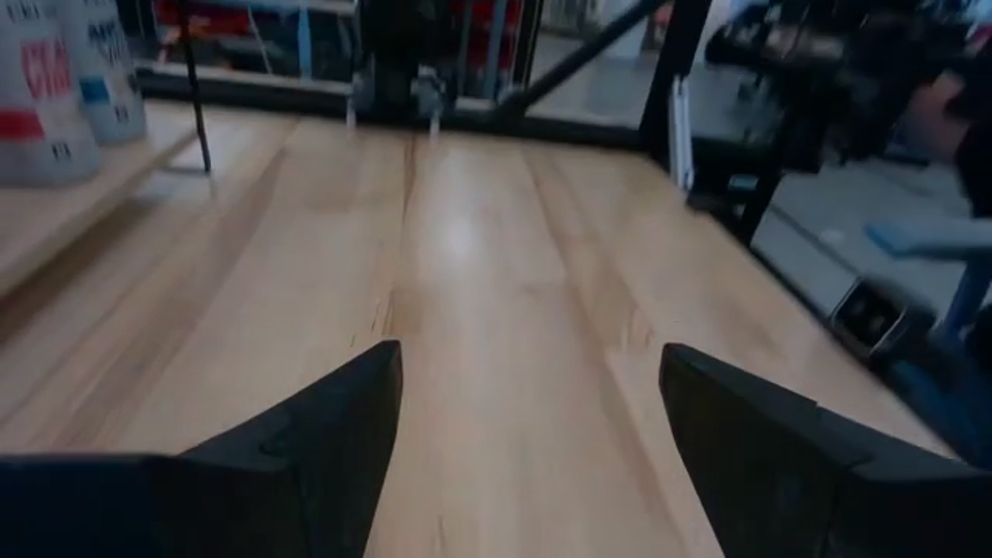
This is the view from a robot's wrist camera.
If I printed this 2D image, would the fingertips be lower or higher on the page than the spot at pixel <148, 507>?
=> The fingertips are higher in the 2D image.
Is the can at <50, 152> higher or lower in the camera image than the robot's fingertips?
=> The can at <50, 152> is higher in the camera image.
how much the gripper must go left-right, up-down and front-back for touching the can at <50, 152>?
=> I'd say 11.2 inches left, 1.1 inches up and 8.5 inches forward.
